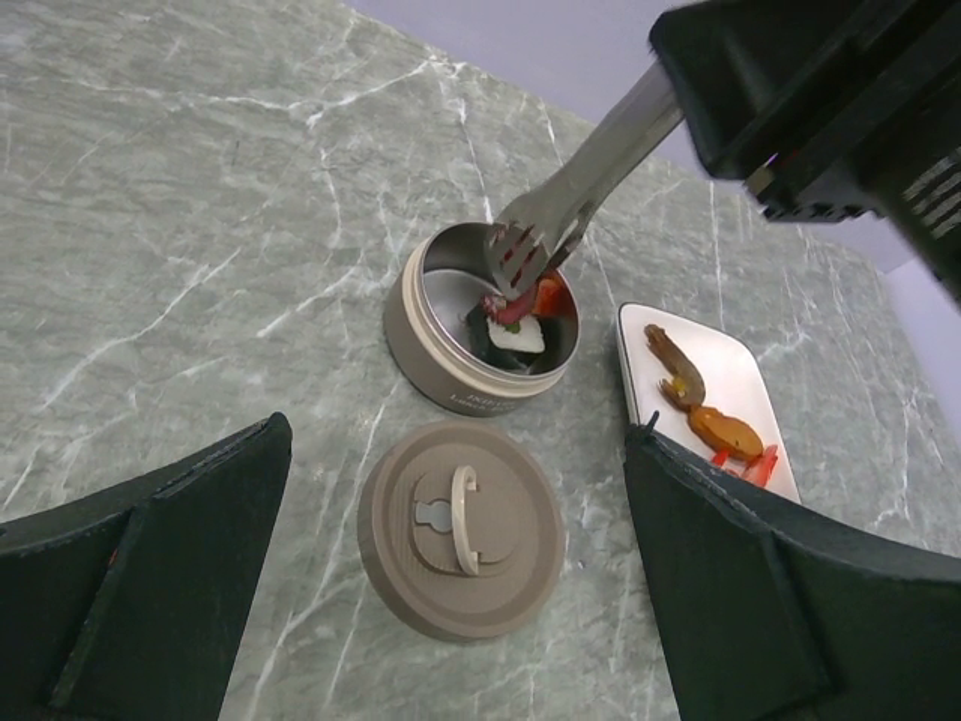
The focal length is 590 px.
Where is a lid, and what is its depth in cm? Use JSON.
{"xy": [458, 517], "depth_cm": 28.7}
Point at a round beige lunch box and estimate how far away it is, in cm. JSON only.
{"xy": [445, 278], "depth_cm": 38.9}
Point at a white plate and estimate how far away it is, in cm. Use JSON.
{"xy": [729, 368], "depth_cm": 48.9}
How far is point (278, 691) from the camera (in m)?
0.25
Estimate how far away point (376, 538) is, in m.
0.28
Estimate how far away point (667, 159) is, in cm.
65.6
